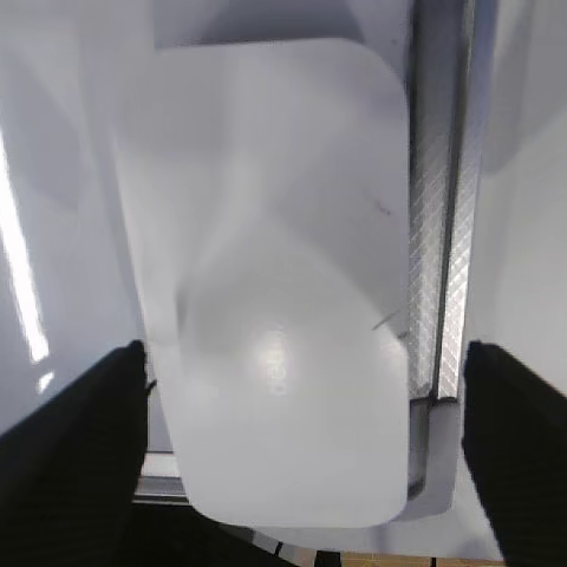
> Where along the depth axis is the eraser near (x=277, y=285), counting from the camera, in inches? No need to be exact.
about 5 in
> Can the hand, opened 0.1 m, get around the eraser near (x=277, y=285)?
yes
